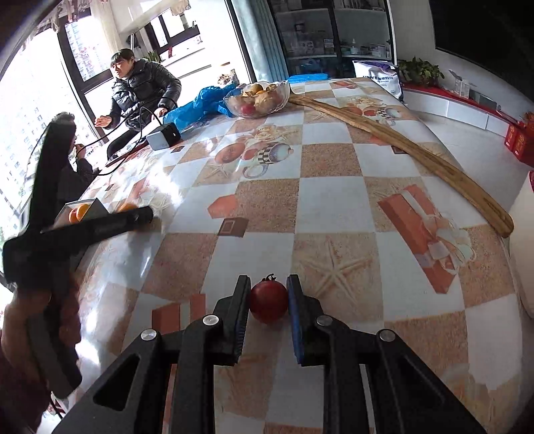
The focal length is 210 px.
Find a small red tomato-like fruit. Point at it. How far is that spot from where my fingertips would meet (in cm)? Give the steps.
Where the fingertips would meet: at (270, 284), depth ≈ 12.9 cm
Small red tomato-like fruit: at (269, 302), depth ≈ 10.3 cm
Ahead = object depth - fingertip depth = 10.3 - 12.9 = -2.6 cm
Right of the fingertips ≈ -0.1 cm
Down from the fingertips ≈ 0.2 cm
Distance = √(ahead² + right² + down²) = √((-2.6)² + (-0.1)² + 0.2²) = 2.6 cm
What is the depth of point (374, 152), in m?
0.194
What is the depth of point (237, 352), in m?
0.064
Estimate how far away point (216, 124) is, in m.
0.355
